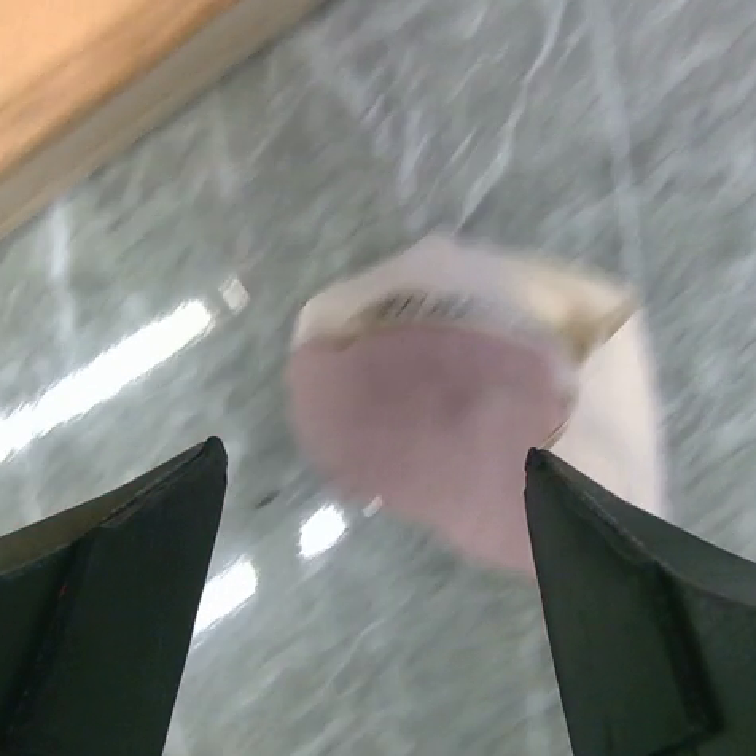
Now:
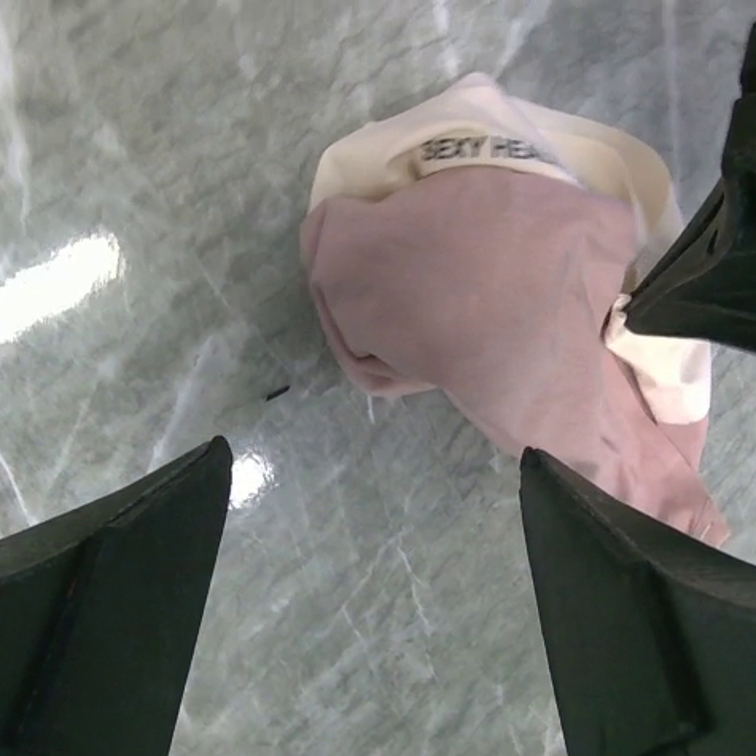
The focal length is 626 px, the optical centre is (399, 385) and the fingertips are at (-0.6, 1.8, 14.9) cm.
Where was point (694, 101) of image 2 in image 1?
[649, 239]
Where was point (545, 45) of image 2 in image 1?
[501, 203]
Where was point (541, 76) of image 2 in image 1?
[498, 229]
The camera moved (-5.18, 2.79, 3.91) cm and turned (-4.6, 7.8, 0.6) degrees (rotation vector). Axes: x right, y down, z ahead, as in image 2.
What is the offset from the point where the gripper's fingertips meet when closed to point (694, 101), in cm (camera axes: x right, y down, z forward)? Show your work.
In image 1: (649, 239)
Lens distortion: small
Without the rotation = (649, 239) rotated by (4.6, -7.8, -0.6) degrees = (557, 190)
Parallax in x = 557 - 694 = -137 px
Pixels from centre = 557 - 399 = 158 px
Depth = (focal length * move right - pixels from centre * move ahead) / parallax = (626 * (-5.18) - 158 * 3.91) / (-137) = (-3242.68 - 617.78) / (-137) = -3860.46 / (-137) = 28.2 cm
Right of the camera ~ 13.5 cm
Down from the camera ~ -13.0 cm
Offset = (right, down, depth) - fingertips = (13.5, -13.0, 28.2) - (-0.6, 1.8, 14.9) = (14.1, -14.8, 13.3) cm
Between the fingers? no
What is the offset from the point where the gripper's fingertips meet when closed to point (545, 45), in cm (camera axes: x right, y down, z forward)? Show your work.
In image 1: (501, 203)
Lens distortion: small
Without the rotation = (501, 203) rotated by (4.6, -7.8, -0.6) degrees = (414, 149)
Parallax in x = 414 - 545 = -131 px
Pixels from centre = 414 - 399 = 15 px
Depth = (focal length * move right - pixels from centre * move ahead) / parallax = (626 * (-5.18) - 15 * 3.91) / (-131) = (-3242.68 - 58.65) / (-131) = -3301.33 / (-131) = 25.2 cm
Right of the camera ~ 6.0 cm
Down from the camera ~ -13.9 cm
Offset = (right, down, depth) - fingertips = (6.0, -13.9, 25.2) - (-0.6, 1.8, 14.9) = (6.6, -15.7, 10.3) cm
Between the fingers? no
